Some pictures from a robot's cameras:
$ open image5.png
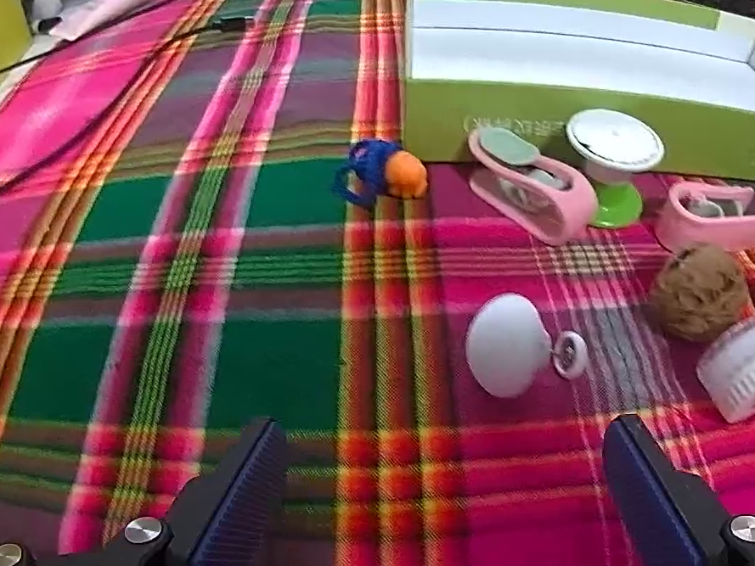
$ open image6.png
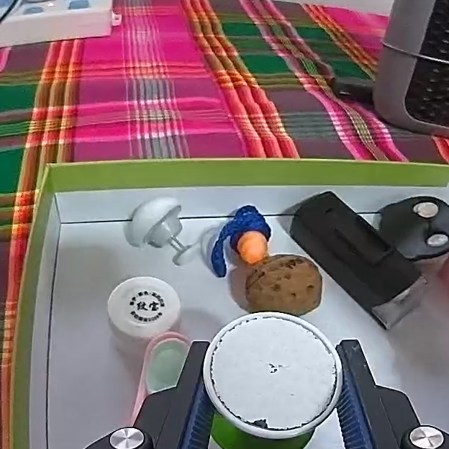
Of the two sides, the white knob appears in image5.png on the right.
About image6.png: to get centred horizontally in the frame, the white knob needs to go right.
